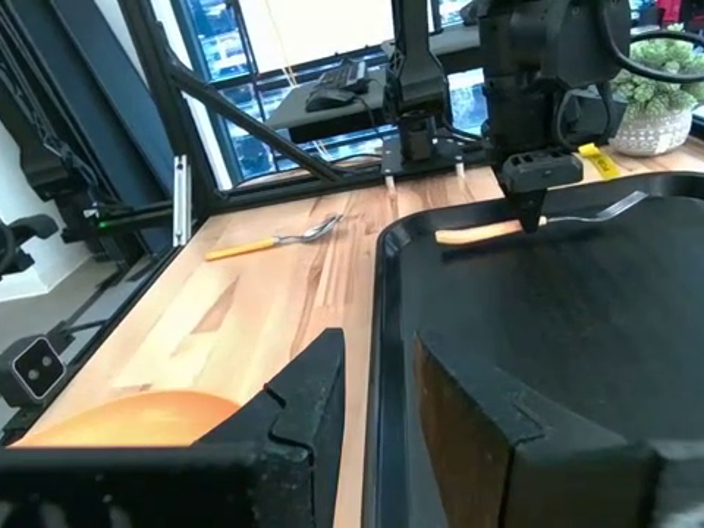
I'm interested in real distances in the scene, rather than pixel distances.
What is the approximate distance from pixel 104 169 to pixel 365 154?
2.412 m

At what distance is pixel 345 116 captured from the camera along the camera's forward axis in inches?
43.85

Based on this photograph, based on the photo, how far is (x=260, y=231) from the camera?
2.298 feet

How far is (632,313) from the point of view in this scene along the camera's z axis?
1.197 feet

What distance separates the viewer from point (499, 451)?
6.4cm

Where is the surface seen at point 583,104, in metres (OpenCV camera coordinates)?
(0.197, -0.136, 0.410)

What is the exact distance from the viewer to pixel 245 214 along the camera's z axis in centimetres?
77.6

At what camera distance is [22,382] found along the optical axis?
393 mm

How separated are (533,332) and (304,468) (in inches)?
13.84

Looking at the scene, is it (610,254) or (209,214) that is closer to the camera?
(610,254)

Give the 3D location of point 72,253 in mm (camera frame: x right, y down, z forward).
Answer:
(-1907, -76, 3183)

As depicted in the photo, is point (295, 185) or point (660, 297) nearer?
point (660, 297)

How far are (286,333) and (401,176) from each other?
1.298ft

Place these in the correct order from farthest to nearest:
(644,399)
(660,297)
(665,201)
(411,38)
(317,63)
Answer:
(317,63), (411,38), (665,201), (660,297), (644,399)

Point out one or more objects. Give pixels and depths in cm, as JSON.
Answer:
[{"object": "tray floor", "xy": [550, 316], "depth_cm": 38.3}]

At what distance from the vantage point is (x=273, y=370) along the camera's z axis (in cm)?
40.0

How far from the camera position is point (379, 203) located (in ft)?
2.285

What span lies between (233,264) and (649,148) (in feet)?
1.824
